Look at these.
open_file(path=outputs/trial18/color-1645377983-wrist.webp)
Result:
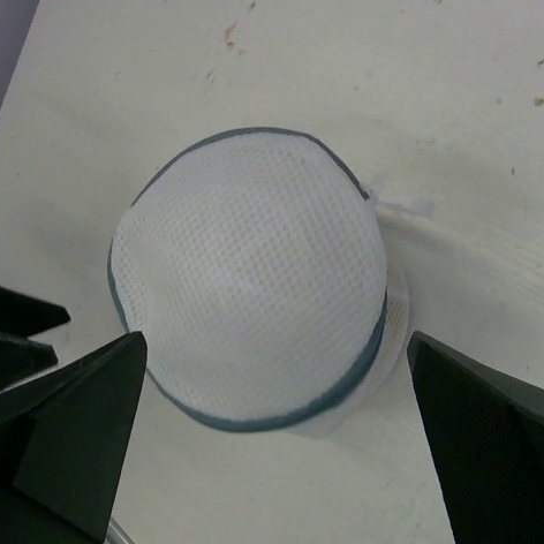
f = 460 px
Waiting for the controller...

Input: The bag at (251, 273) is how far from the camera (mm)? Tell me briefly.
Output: Looks like 220 mm.
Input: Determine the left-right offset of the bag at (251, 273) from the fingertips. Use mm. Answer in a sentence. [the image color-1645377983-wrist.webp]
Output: I'd say 11 mm left.
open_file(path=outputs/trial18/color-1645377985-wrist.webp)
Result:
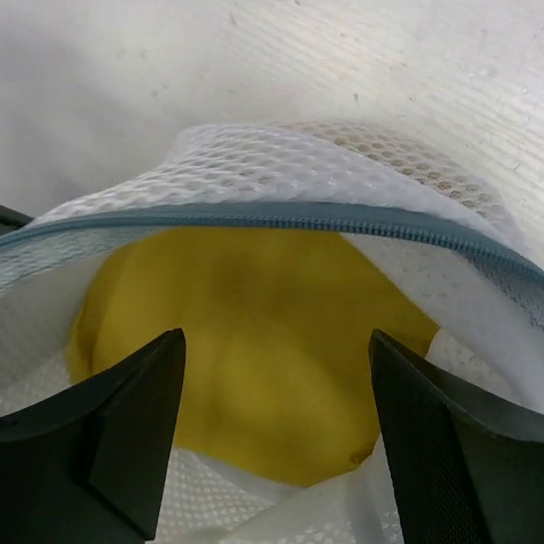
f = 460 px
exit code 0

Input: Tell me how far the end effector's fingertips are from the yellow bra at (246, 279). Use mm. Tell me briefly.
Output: Around 59 mm, I'd say.
